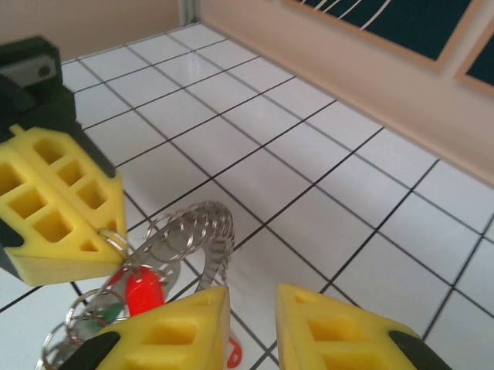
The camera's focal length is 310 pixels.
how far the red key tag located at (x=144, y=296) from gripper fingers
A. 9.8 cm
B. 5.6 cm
B
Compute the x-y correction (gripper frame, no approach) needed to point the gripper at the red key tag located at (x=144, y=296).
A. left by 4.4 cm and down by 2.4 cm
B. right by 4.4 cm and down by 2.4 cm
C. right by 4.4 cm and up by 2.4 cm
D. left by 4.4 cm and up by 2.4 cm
A
